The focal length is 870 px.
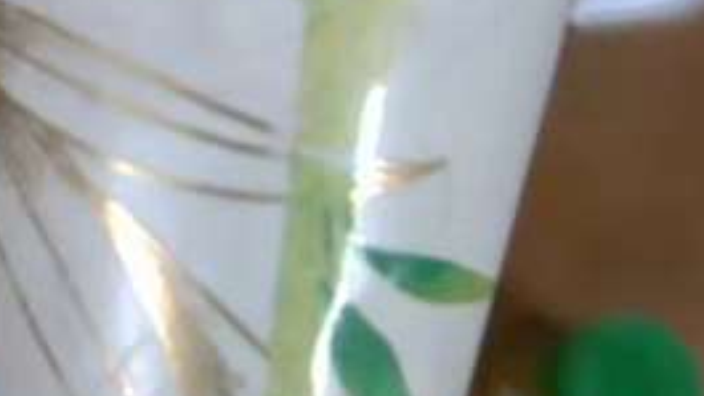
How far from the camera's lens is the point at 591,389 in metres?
0.38

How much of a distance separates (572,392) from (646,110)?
237 millimetres

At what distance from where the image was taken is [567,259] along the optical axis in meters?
0.51

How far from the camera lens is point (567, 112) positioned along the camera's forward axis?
53.7 cm

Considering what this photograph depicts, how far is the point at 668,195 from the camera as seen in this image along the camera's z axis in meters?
0.54

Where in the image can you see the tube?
[245,187]

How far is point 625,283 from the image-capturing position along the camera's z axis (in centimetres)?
51.4

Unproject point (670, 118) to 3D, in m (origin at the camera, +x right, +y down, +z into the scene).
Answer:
(0.188, -0.048, 0.552)

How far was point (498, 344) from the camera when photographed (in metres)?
0.49

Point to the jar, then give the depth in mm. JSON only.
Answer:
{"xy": [617, 392], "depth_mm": 376}

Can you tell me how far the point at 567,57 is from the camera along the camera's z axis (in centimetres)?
54.9

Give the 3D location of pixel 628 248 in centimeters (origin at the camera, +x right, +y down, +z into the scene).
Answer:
(15.4, 2.9, 52.1)

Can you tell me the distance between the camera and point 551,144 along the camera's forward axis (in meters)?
0.53
